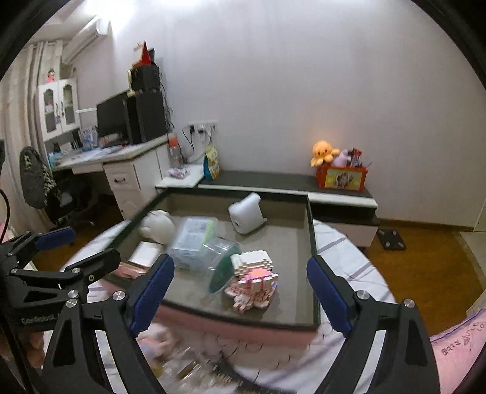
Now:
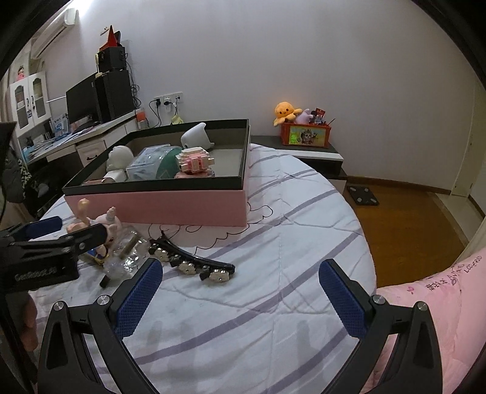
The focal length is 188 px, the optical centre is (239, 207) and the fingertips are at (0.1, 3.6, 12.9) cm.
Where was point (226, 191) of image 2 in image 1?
[297, 332]
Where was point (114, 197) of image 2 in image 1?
[162, 307]
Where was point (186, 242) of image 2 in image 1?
[247, 363]
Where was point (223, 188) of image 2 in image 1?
[294, 329]
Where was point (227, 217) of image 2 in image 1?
[291, 340]
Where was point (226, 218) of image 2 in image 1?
[289, 341]
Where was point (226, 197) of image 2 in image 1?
[295, 334]
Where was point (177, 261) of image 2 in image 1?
[241, 387]
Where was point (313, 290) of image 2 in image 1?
out of view
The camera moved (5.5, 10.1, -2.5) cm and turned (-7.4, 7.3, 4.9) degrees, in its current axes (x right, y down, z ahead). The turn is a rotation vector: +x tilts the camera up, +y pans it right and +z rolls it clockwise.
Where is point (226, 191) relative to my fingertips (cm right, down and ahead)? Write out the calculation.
Same point in image 1: (297, 332)
Lens distortion: too large to triangulate
Estimated depth ≈ 17.1 cm
Right of the camera = (x - centre x) * depth / focal length = (226 - 239) * 17.1 / 188 = -1.2 cm
Down from the camera = (y - centre y) * depth / focal length = (191 - 207) * 17.1 / 188 = -1.5 cm
From the fingertips = (right, down, depth) - fingertips = (-1.2, -1.5, 17.1) - (0.1, 3.6, 12.9) = (-1.3, -5.1, 4.2) cm
Would the fingertips close on that exact spot? no
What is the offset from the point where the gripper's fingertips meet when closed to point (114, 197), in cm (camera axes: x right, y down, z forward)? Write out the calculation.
Same point in image 1: (162, 307)
Lens distortion: too large to triangulate
Estimated depth ≈ 18.4 cm
Right of the camera ≈ -14.5 cm
Down from the camera ≈ -1.2 cm
From the fingertips = (right, down, depth) - fingertips = (-14.5, -1.2, 18.4) - (0.1, 3.6, 12.9) = (-14.6, -4.8, 5.5) cm
Would the fingertips close on that exact spot? no
